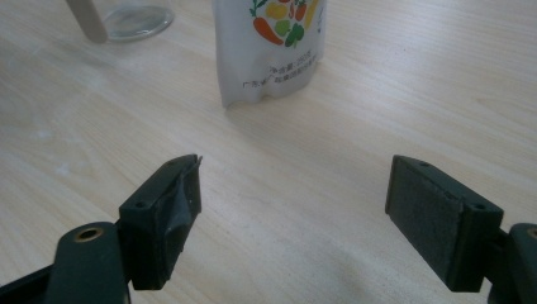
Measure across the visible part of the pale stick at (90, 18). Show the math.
Real span: about 1.8 cm
Endpoints: (79, 24), (98, 15)
Span in pixels = sqrt((98 - 79)^2 + (24 - 15)^2) = 21 px
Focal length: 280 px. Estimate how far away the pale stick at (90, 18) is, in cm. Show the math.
Depth = focal length * real span / span in pixels = 280 * 1.8 / 21 = 24.0 cm
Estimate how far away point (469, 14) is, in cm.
25.1
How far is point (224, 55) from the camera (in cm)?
16.0
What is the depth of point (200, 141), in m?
0.179
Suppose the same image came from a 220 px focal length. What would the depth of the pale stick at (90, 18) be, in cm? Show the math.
Depth = focal length * real span / span in pixels = 220 * 1.8 / 21 = 18.9 cm
